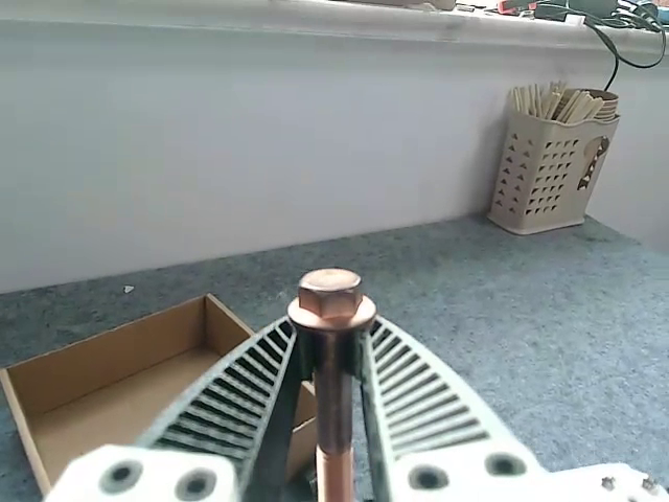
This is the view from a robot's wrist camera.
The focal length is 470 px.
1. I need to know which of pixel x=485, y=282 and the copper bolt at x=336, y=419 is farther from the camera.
Pixel x=485, y=282
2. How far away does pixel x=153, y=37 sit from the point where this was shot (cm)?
40.2 centimeters
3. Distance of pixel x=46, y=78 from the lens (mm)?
382 millimeters
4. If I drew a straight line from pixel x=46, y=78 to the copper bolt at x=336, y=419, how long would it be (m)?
0.391 meters
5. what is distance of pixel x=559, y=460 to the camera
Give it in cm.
33.7 centimeters
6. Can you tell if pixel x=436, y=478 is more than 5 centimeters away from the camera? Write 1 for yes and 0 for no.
1
